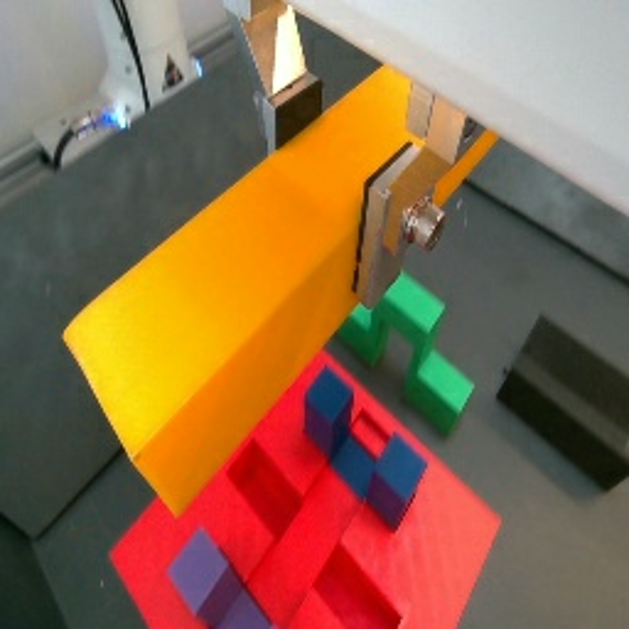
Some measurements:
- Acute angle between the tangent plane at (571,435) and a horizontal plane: 89°
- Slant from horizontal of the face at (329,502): 2°
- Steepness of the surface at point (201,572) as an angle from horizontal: 2°
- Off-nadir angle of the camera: 37°
